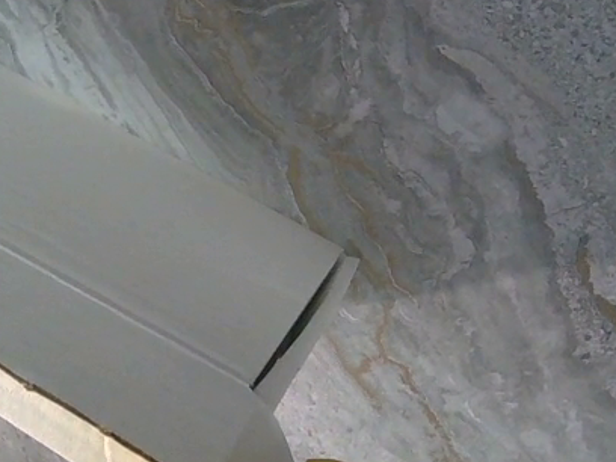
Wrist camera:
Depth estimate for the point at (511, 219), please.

21.3 cm

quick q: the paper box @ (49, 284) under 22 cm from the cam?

yes

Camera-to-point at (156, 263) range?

13.2 cm

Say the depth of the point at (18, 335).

8.8 cm

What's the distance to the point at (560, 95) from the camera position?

20.6 cm

